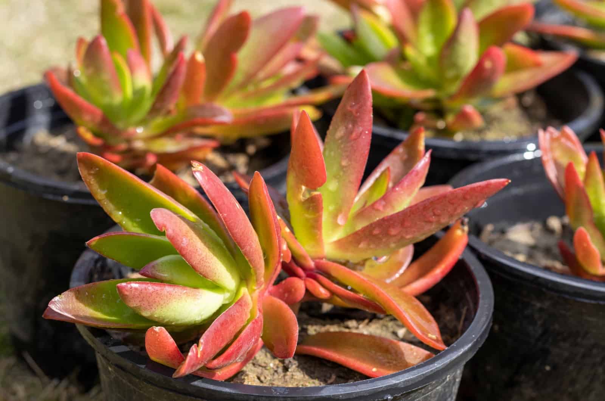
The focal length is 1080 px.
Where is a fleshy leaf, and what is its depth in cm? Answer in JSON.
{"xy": [412, 222], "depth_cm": 38.0}
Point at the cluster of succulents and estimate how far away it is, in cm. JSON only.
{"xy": [288, 238], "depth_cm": 38.5}
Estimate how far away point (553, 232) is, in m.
0.53
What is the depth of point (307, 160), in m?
0.37
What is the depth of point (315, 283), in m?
0.39
